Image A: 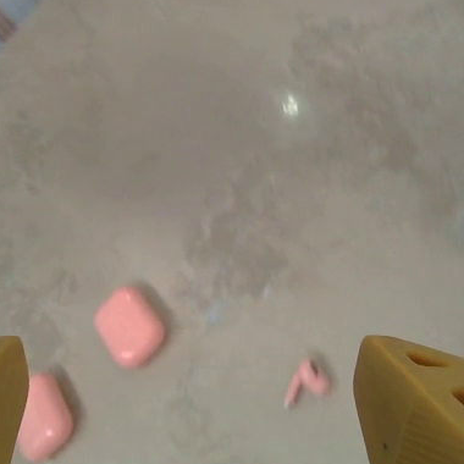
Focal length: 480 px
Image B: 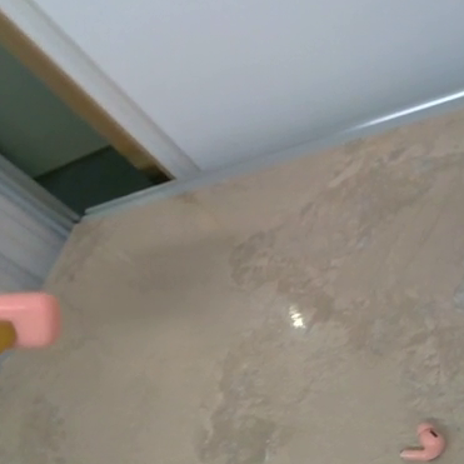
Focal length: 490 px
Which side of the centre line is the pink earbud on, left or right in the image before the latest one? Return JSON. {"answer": "right"}
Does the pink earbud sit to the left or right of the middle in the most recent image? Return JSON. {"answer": "right"}
